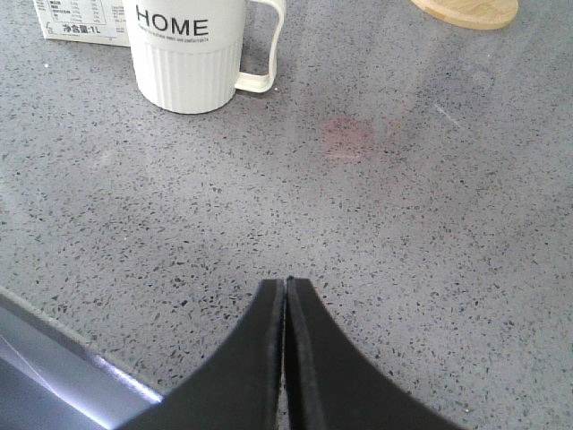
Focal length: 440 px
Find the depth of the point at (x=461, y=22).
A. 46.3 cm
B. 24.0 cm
A.

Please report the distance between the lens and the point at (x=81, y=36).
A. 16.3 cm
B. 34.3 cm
B.

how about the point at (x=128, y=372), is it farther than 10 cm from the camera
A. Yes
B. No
A.

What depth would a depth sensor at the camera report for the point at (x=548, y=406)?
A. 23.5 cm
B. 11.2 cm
A.

